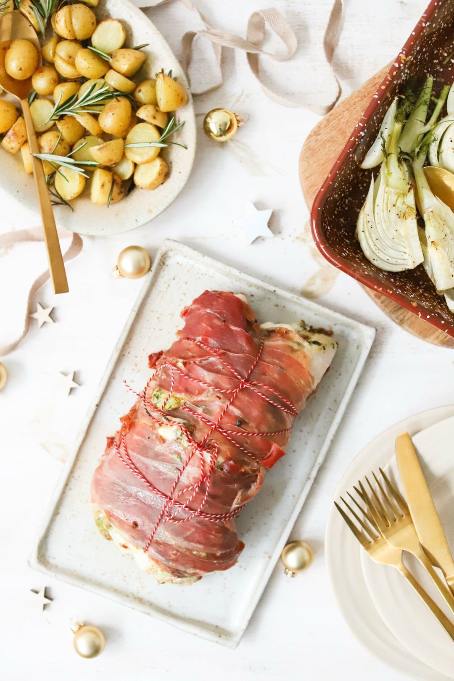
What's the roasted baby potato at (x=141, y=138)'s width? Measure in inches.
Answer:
Around 1.3 in.
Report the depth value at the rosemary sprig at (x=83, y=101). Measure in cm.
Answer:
Around 74.0 cm.
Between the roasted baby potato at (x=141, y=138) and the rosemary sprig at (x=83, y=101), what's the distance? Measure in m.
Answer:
Around 0.062 m.
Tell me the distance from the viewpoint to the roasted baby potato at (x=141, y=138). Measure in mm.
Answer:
Around 751 mm.
